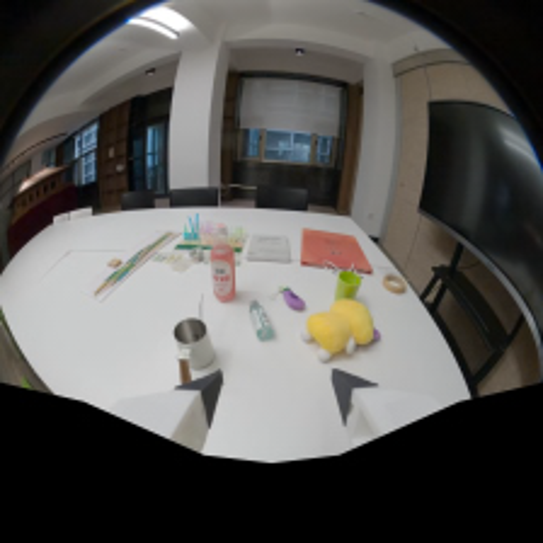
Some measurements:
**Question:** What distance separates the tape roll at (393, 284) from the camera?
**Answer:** 72.9 cm

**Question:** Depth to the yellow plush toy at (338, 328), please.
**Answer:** 42.7 cm

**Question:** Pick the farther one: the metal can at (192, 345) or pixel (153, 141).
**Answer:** pixel (153, 141)

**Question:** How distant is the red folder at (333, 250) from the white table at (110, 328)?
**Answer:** 89.7 cm

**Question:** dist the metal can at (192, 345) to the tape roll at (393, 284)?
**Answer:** 73.0 cm

